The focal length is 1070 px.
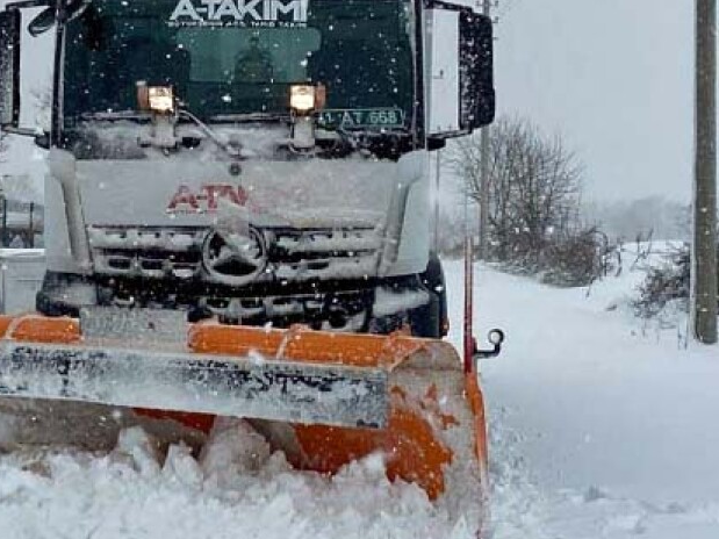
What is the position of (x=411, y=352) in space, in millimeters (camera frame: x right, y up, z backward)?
(190, -306, -3981)

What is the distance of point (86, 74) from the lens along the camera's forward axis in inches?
226

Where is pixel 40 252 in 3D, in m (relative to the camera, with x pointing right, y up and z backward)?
(-4.75, 0.26, -15.62)

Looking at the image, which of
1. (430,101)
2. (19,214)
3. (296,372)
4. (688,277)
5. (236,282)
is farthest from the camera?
(19,214)

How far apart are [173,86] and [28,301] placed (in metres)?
8.90

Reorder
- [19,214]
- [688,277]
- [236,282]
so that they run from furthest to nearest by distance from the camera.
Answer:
[19,214], [688,277], [236,282]

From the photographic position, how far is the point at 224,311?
515 centimetres

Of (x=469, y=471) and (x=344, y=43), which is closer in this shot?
(x=469, y=471)

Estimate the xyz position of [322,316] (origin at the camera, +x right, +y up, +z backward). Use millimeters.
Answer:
(-184, -231, -5259)

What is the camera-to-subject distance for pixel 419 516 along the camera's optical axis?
4026mm

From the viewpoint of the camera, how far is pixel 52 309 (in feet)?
17.8

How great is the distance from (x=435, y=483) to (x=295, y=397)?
2.31 ft

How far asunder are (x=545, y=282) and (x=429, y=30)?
19.2 meters

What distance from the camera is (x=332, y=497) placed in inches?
161

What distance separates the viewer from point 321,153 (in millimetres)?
5409

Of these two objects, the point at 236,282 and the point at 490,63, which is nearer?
the point at 236,282

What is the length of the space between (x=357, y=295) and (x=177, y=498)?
171 cm

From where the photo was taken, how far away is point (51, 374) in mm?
4173

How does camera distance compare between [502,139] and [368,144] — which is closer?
[368,144]

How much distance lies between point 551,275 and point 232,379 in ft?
72.0

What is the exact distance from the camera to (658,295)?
14.5 metres

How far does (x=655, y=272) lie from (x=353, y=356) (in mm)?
11705

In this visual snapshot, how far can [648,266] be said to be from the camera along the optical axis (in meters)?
16.2
